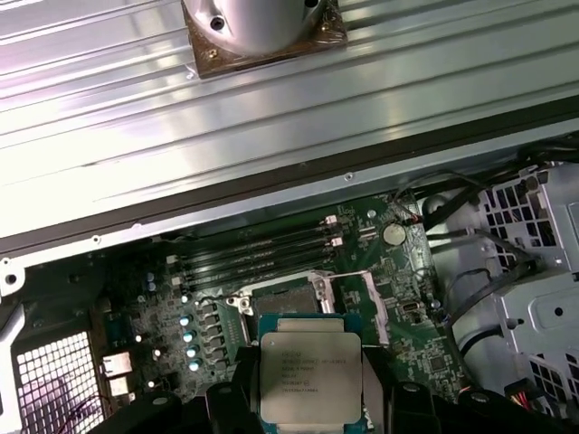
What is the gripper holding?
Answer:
It is holding a square, silver-topped computer chip with a blue-green edge.
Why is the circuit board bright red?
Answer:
The circuit board isn't red; it is green.
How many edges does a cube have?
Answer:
A cube has twelve edges.
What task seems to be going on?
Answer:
The robot seems to be installing a processor in, or removing it from, a computer's motherboard.
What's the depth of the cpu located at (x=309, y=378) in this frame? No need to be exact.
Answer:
144 mm
